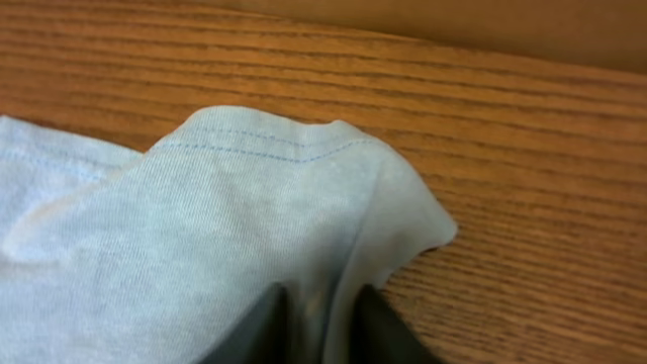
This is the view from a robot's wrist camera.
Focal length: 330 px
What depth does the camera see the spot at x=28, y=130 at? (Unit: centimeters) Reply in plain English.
The spot at x=28, y=130 is at a depth of 12.4 centimeters.
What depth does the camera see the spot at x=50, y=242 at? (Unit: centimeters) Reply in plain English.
The spot at x=50, y=242 is at a depth of 10.3 centimeters.
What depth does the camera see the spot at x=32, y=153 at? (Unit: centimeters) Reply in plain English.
The spot at x=32, y=153 is at a depth of 12.0 centimeters.
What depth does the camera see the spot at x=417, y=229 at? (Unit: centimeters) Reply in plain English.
The spot at x=417, y=229 is at a depth of 10.7 centimeters.
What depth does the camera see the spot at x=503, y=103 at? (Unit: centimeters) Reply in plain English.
The spot at x=503, y=103 is at a depth of 13.3 centimeters.
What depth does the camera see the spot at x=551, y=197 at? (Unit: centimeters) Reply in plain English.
The spot at x=551, y=197 is at a depth of 11.6 centimeters.
